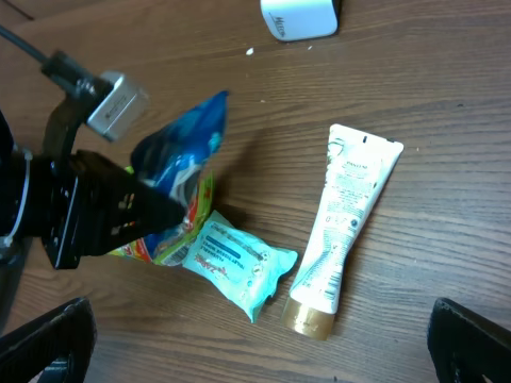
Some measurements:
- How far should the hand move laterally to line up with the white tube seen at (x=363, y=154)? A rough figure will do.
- Right: 4 in.
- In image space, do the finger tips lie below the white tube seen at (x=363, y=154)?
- Yes.
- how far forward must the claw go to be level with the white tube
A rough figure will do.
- Around 10 in.
